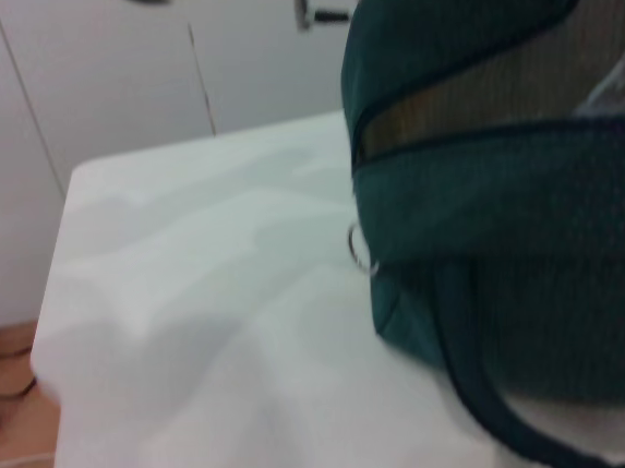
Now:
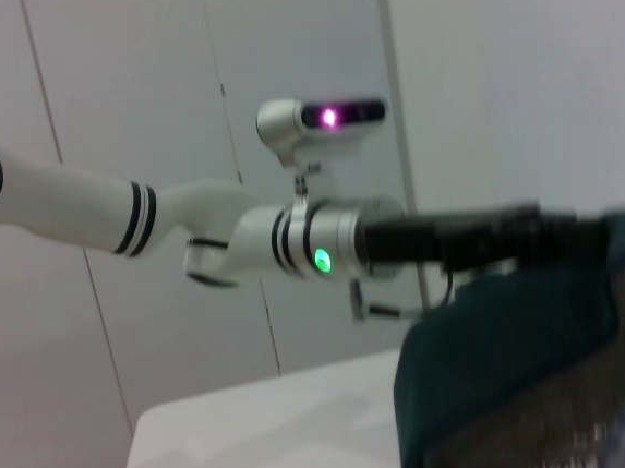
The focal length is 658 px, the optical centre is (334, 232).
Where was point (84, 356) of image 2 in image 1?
[7, 133]
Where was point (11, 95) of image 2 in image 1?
out of view
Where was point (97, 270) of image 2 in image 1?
[10, 38]
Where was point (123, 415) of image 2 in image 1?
[56, 194]
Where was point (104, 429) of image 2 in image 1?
[37, 208]
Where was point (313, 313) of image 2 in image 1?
[250, 93]
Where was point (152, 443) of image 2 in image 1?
[85, 192]
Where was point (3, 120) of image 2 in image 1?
out of view
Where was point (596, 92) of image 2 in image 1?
out of view
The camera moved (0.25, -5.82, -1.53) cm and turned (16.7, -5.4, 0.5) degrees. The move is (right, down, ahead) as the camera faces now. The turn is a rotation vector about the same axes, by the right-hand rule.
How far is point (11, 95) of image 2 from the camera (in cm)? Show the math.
Match in image 1: out of view, so can't triangulate
Depth ≈ 124.9 cm
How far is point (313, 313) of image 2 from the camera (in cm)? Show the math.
Match in image 1: (250, 93)
Lens distortion: small
Without the rotation = (250, 93) rotated by (-16.7, 5.4, -0.5) degrees = (313, 288)
Parallax in y = 288 − 313 = -25 px
Pixels from centre = 288 − 232 = 56 px
Depth = (focal length × move down − pixels from centre × move ahead) ÷ parallax = (658 × (-5.82) − 56 × (-1.53)) ÷ (-25) = (-3829.56 − (-85.68)) ÷ (-25) = -3743.88 ÷ (-25) = 149.8 cm
